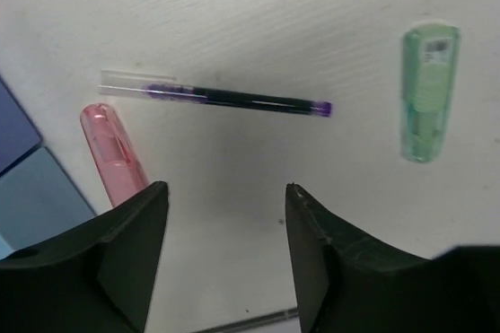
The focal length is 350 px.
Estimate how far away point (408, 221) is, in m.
0.257
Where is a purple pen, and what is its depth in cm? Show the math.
Pixel: (116, 83)
Endpoints: (102, 82), (331, 106)
Span in the image = sqrt((331 - 102)^2 + (106 - 82)^2) = 230 px
True span: about 14.3 cm
Depth = focal length * true span / span in the image = 350 * 14.3 / 230 = 21.8 cm
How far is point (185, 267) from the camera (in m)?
0.279
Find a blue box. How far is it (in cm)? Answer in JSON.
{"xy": [32, 203], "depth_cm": 20.4}
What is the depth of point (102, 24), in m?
0.203
